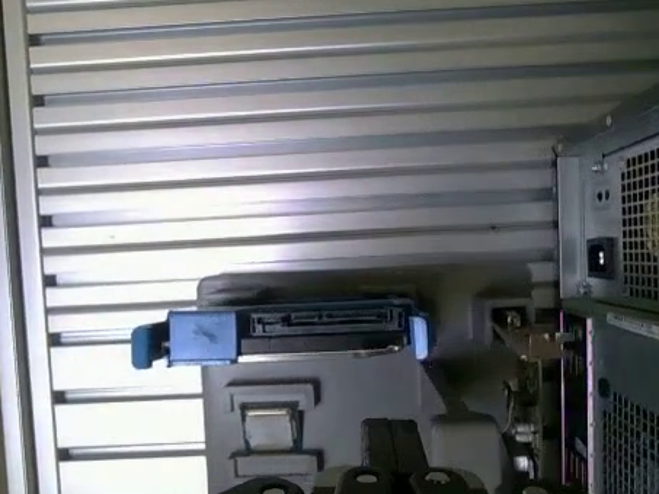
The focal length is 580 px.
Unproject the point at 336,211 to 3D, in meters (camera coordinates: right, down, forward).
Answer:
(0.005, -0.023, 0.379)

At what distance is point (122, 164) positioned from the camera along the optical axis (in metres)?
0.387

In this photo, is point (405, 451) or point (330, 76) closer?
point (405, 451)

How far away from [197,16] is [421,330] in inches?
10.97

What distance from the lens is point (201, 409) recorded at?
381mm

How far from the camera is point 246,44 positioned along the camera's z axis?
15.10 inches

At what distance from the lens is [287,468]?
0.362 metres

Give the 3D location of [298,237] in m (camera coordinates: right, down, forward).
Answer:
(-0.020, -0.006, 0.380)

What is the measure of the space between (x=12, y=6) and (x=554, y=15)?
0.354 meters

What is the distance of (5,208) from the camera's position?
38.8cm

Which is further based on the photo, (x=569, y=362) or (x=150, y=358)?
(x=569, y=362)

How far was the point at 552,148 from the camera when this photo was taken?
14.59 inches

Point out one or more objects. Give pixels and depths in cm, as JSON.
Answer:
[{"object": "silver-labelled hard drive", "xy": [296, 333], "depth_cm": 22.5}]

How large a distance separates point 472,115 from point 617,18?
0.369ft

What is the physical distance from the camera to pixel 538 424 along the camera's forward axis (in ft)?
0.941

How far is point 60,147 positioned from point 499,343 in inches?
12.45

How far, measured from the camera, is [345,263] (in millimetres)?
378
